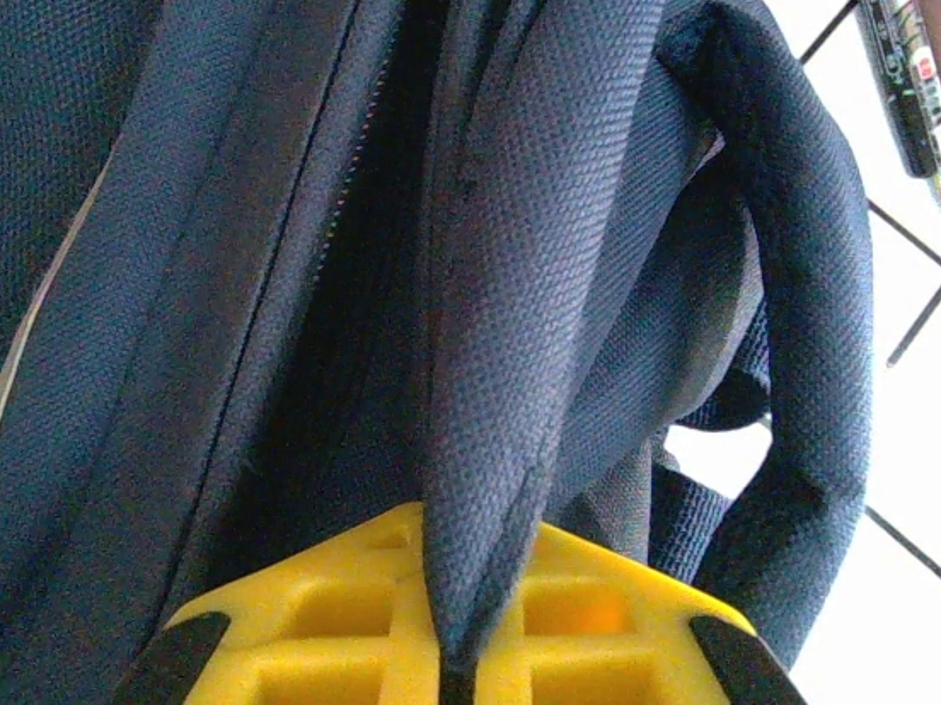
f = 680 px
Operator: Based on the image, should the gripper go right or left to line up with the coarse-woven navy backpack at (316, 193)?
Robot: left
Operator: As seen in this image, should the gripper go up or down to move away from the coarse-woven navy backpack at (316, 193)?
Robot: down
